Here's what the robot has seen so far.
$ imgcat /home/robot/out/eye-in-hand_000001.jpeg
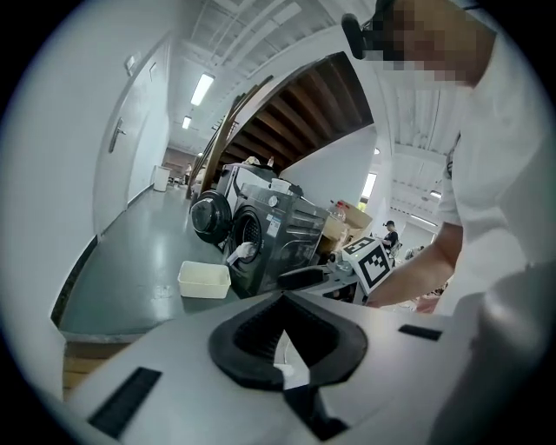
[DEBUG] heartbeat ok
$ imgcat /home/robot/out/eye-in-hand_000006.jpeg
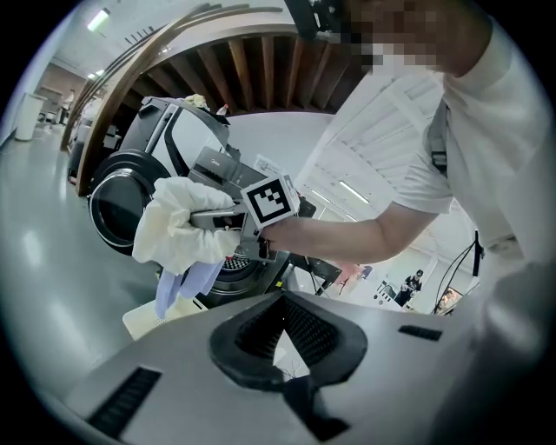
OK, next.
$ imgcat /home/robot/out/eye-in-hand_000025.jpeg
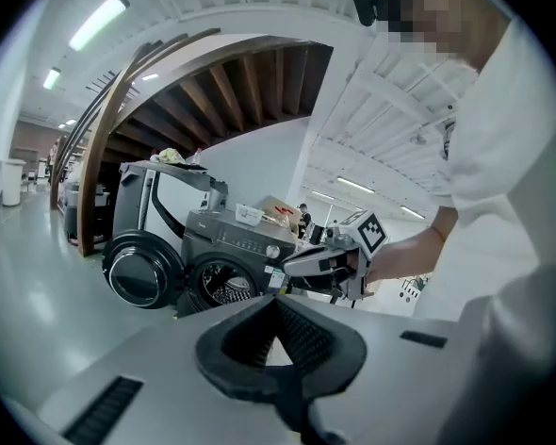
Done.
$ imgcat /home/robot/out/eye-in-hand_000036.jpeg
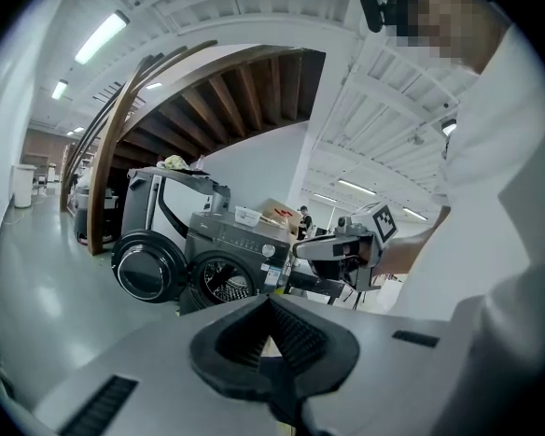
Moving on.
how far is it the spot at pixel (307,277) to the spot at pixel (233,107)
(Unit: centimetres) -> 197.5
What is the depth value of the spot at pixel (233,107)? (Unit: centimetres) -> 139.1
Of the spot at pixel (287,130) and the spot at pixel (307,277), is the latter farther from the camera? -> no
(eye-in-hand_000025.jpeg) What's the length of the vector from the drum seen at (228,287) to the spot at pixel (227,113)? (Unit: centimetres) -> 193.9
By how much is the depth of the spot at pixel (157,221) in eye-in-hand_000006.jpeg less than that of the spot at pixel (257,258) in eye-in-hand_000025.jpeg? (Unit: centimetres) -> 50.5
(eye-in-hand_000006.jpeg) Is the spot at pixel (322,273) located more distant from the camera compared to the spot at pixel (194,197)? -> yes
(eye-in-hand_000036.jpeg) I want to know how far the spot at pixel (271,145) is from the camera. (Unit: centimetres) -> 207.5
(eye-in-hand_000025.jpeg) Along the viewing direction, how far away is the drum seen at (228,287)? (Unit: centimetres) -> 112.5
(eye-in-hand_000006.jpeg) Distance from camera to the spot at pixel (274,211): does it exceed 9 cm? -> yes
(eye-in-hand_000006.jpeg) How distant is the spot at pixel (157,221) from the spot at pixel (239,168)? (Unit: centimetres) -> 40.9
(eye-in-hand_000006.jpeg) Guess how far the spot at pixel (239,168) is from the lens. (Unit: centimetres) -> 51.0
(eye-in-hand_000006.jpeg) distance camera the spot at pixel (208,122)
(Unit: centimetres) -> 63.1
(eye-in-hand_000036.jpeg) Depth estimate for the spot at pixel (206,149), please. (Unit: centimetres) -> 203.5
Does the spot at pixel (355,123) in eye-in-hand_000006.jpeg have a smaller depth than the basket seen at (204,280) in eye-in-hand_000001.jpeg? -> no
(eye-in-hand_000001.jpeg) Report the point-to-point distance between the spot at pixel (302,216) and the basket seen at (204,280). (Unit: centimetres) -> 93.5
